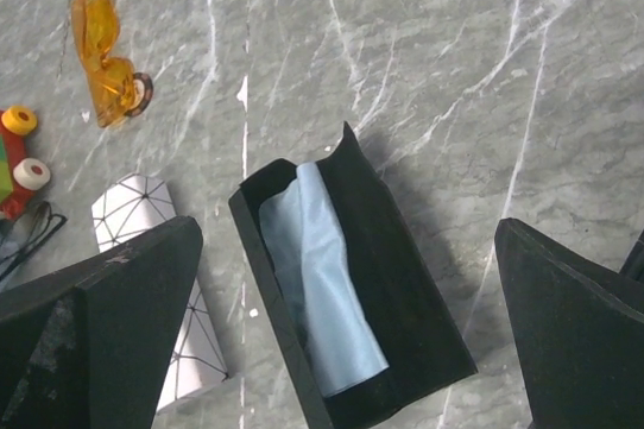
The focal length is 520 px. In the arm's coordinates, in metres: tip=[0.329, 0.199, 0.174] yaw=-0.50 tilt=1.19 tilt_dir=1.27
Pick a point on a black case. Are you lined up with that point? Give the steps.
Black case: at (408, 316)
Spot straight below the gripper: (484, 268)
Offset right in the picture ≈ -0.042 m
Offset up in the picture ≈ -0.027 m
Picture right, in the arm's axes = (cos(yaw), sin(yaw)) = (cos(-0.50), sin(-0.50)) = (0.878, -0.479)
Picture up, in the arm's axes = (-sin(yaw), cos(yaw)) = (0.479, 0.878)
Move = offset right × picture right + offset up × picture up = -0.042 × (0.878, -0.479) + (-0.027) × (0.479, 0.878) = (-0.050, -0.004) m
Target = tip + move = (0.329, 0.199) + (-0.050, -0.004) = (0.279, 0.195) m
Length of the move = √((-0.050)² + (-0.004)²) = 0.050 m
Lined up (within 0.02 m)? 0.050 ≥ 0.02, so no
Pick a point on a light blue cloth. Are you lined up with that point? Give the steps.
Light blue cloth: at (303, 235)
Spot straight below the gripper: (484, 268)
Offset right in the picture ≈ -0.109 m
Offset up in the picture ≈ 0.022 m
Picture right, in the arm's axes = (cos(yaw), sin(yaw)) = (cos(-0.50), sin(-0.50)) = (0.878, -0.479)
Picture up, in the arm's axes = (-sin(yaw), cos(yaw)) = (0.479, 0.878)
Move = offset right × picture right + offset up × picture up = -0.109 × (0.878, -0.479) + 0.022 × (0.479, 0.878) = (-0.085, 0.072) m
Target = tip + move = (0.329, 0.199) + (-0.085, 0.072) = (0.244, 0.271) m
Length of the move = √((-0.085)² + 0.072²) = 0.111 m
Lined up (within 0.02 m)? 0.111 ≥ 0.02, so no
